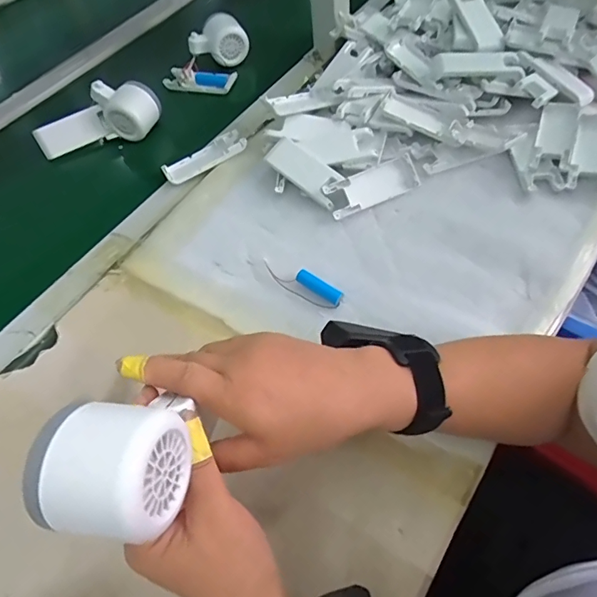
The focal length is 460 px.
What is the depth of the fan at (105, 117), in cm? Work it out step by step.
Opposite edges: (32, 133), (161, 105)
Actual size ≈ 17.0 cm
Size in pixels = √((161 - 32)² + (133 - 105)²) = 132 px
Depth = focal length · actual size / size in pixels = 460 · 17.0 / 132 = 59.2 cm
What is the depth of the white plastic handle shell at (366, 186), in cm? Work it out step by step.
Opposite edges: (332, 213), (419, 178)
Actual size ≈ 10.4 cm
Size in pixels = √((419 - 332)² + (213 - 178)²) = 94 px
Depth = focal length · actual size / size in pixels = 460 · 10.4 / 94 = 50.9 cm
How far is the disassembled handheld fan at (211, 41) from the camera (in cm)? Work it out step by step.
Opposite edges: (230, 14), (184, 92)
Actual size ≈ 12.8 cm
Size in pixels = √((230 - 184)² + (92 - 14)²) = 91 px
Depth = focal length · actual size / size in pixels = 460 · 12.8 / 91 = 64.7 cm
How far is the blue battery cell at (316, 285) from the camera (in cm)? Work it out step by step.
Opposite edges: (296, 273), (340, 300)
Actual size ≈ 5.1 cm
Size in pixels = √((340 - 296)² + (300 - 273)²) = 52 px
Depth = focal length · actual size / size in pixels = 460 · 5.1 / 52 = 45.1 cm
